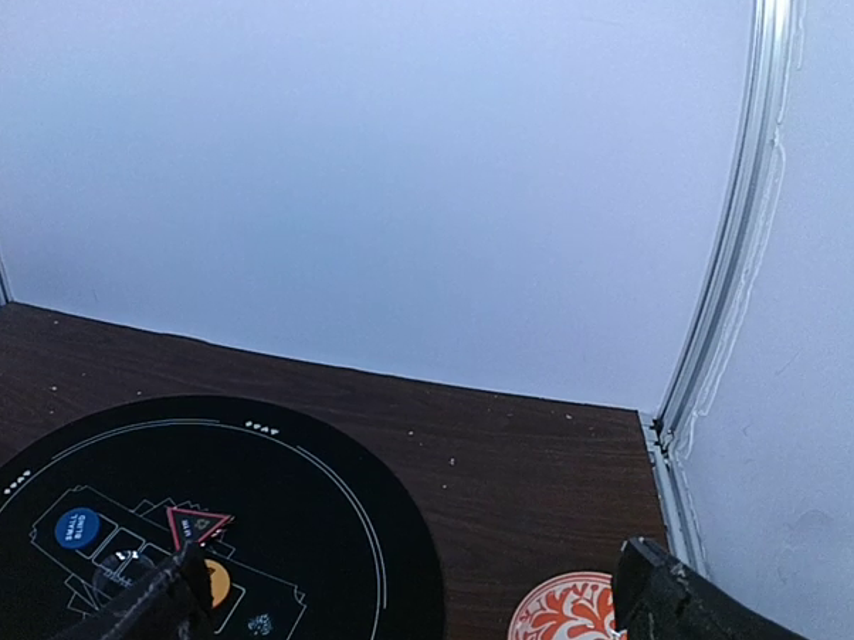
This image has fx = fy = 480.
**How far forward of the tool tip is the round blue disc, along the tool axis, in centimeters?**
18

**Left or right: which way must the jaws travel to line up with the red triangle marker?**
left

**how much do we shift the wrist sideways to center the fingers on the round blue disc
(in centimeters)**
left: 31

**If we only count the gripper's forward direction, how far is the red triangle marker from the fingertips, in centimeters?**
20

